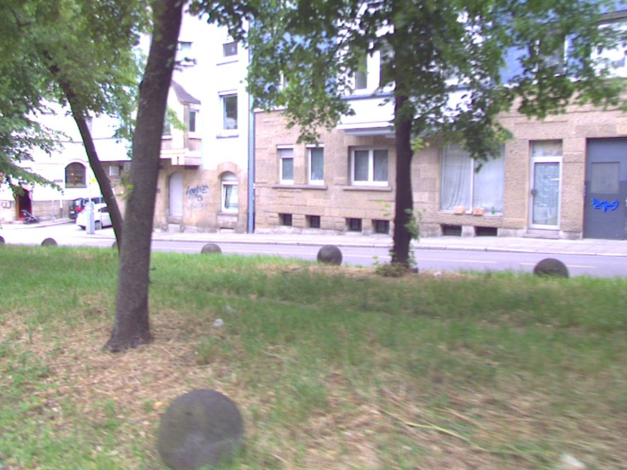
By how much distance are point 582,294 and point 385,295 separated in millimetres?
2098

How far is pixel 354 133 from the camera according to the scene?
20.7 m

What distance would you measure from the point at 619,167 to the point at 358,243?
782 centimetres

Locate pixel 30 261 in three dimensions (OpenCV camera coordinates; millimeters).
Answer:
(-6358, 569, 12982)

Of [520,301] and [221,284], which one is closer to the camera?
[520,301]

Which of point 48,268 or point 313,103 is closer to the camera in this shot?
point 313,103

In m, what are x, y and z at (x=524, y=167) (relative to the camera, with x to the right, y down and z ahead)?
(6.37, -2.00, 17.84)

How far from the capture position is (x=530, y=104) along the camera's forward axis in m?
7.44

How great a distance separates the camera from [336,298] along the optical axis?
23.7 feet

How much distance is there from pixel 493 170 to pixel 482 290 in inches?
505

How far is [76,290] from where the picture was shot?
8430mm

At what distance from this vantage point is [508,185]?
18.1m

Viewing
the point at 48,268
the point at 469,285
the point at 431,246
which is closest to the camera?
the point at 469,285

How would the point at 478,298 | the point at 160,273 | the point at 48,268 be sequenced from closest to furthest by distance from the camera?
the point at 478,298, the point at 160,273, the point at 48,268

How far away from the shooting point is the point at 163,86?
5368mm

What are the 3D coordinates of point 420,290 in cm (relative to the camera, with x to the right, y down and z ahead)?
(126, 64, 701)

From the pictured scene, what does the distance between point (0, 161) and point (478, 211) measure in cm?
1433

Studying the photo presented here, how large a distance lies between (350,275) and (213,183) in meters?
19.1

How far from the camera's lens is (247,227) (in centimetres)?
2559

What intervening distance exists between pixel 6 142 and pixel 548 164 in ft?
52.1

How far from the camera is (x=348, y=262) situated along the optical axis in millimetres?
10953

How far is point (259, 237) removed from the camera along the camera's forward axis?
23546mm

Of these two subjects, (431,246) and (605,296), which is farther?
(431,246)
